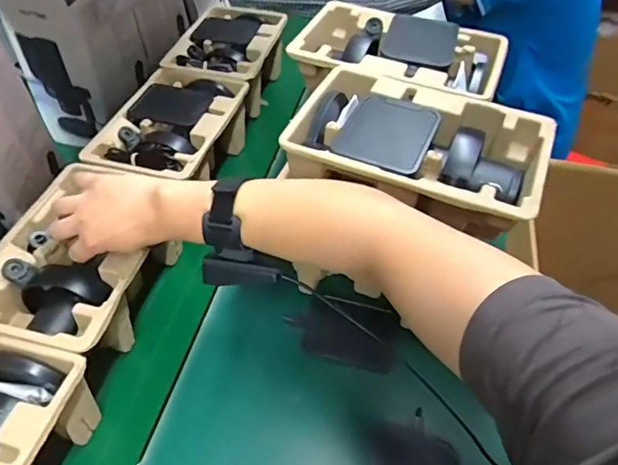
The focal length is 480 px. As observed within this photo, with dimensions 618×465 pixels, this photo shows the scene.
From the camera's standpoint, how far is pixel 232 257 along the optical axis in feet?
1.437

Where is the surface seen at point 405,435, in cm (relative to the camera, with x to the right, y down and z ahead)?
(9.6, 20.1, 47.8)

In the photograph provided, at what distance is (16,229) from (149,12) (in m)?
0.424

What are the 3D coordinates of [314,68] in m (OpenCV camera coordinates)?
(0.006, -0.189, 0.559)

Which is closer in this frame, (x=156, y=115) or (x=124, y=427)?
(x=124, y=427)

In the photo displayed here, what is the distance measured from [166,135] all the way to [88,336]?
1.016 ft

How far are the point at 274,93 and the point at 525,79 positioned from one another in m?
0.442

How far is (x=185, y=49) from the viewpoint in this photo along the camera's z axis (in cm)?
78.0

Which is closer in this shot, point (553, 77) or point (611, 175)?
point (611, 175)

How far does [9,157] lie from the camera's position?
522 millimetres

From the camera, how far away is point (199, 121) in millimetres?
644

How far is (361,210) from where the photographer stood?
35.8 cm

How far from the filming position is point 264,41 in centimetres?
79.7

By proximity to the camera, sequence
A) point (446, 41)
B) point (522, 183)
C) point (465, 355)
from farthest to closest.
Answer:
point (446, 41) → point (522, 183) → point (465, 355)

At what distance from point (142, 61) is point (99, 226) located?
44.0 centimetres

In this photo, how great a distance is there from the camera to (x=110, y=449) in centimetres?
49.7

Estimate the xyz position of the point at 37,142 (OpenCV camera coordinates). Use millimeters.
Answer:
(-329, -109, 585)

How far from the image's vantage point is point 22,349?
1.389ft

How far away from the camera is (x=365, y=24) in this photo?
60.8cm

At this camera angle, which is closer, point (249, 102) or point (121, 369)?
point (121, 369)

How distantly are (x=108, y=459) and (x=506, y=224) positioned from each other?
0.447 metres

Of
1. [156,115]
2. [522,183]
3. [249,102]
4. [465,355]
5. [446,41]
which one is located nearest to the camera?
[465,355]

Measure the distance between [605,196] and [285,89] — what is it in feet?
1.793
